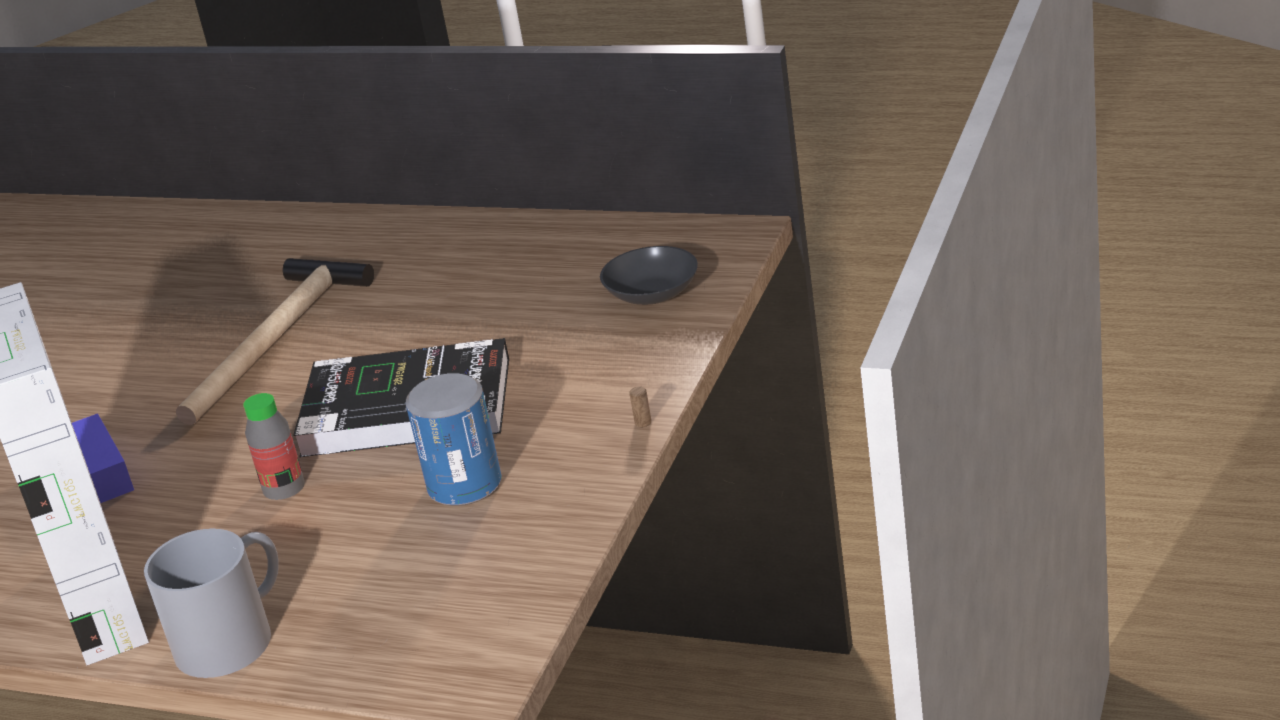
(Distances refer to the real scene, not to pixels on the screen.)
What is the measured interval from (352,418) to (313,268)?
1.186 ft

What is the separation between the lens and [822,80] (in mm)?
4242

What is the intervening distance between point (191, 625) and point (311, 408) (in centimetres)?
38.7

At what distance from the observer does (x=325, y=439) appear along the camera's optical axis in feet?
6.563

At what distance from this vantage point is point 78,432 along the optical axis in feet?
6.709

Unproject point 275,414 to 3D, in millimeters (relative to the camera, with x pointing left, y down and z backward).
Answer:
(356, 53, -1917)

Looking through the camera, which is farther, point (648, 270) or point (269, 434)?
point (648, 270)

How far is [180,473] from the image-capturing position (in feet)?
6.618

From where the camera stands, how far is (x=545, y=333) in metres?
2.152

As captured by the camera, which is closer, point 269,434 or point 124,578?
point 124,578

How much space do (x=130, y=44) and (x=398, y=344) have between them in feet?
10.369

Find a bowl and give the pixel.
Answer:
(649, 274)

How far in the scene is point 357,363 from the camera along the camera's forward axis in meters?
2.100

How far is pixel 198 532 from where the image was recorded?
174.8cm

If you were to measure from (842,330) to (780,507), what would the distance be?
861 mm

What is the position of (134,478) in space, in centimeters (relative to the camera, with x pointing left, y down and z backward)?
(52.1, 12.2, -202.2)

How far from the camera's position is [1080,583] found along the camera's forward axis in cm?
222.3

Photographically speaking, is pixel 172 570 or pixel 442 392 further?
pixel 442 392

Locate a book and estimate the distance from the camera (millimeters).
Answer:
(380, 389), 2048 millimeters
